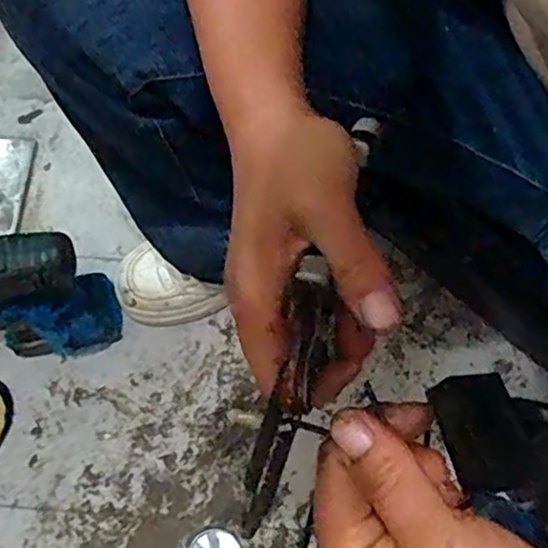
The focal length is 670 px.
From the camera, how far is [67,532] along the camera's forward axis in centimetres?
69.1

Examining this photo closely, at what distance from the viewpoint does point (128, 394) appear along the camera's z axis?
0.728 metres

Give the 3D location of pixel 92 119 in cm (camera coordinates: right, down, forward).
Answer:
(-11.8, -10.1, 43.7)

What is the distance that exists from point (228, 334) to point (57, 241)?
23.0cm

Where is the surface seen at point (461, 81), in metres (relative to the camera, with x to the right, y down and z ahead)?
(0.119, -0.122, 0.416)

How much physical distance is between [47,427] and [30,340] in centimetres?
9.5

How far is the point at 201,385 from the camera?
0.723 m

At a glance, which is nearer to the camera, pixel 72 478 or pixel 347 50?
pixel 347 50

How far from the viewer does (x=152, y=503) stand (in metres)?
0.690

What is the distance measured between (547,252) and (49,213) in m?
0.571

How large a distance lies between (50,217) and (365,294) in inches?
24.82

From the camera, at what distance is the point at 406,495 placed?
8.05 inches

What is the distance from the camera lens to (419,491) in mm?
204

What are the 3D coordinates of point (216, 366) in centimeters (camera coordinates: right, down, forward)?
(-6.2, 10.0, 72.8)

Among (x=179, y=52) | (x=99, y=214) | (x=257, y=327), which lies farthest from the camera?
(x=99, y=214)

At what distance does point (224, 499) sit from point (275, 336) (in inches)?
18.81

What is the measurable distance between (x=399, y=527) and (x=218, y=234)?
0.413 m

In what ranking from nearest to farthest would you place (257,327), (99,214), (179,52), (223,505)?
(257,327)
(179,52)
(223,505)
(99,214)

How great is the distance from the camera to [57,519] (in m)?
0.696

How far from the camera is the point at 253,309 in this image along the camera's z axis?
0.256 meters

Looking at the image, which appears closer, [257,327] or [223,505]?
[257,327]

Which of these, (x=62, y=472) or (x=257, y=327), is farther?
(x=62, y=472)

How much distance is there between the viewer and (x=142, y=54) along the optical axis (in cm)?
37.2
